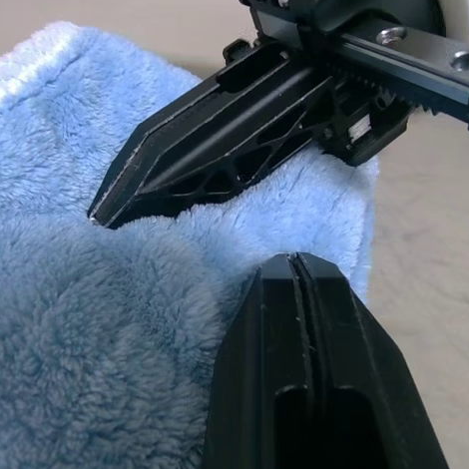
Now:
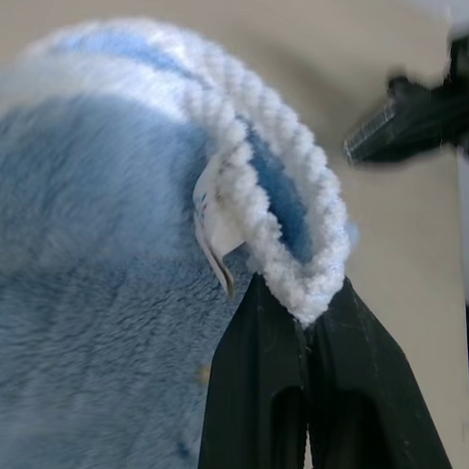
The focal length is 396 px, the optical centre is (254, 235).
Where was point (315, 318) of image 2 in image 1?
moved
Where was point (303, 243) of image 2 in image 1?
moved
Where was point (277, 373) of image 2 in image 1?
on the gripper
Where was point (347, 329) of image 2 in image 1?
on the gripper
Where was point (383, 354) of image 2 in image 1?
on the gripper
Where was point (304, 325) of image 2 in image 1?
moved
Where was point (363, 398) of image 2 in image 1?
on the gripper
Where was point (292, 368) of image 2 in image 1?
on the gripper
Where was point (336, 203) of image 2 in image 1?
moved
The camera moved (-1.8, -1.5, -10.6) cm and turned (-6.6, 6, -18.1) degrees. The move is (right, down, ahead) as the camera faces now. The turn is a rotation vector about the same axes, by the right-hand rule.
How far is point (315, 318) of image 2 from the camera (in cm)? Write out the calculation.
Match in image 1: it moved, so can't triangulate
Depth by eye ≈ 6.7 cm
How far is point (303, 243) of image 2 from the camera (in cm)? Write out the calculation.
Match in image 1: it moved, so can't triangulate
Depth by eye ≈ 7.1 cm
